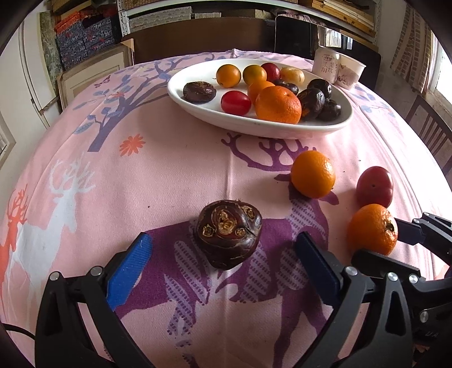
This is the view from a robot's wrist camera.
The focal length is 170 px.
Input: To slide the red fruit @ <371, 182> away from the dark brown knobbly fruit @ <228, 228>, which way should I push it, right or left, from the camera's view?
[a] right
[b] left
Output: a
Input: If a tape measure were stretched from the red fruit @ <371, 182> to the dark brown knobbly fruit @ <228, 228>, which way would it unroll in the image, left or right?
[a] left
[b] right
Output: a
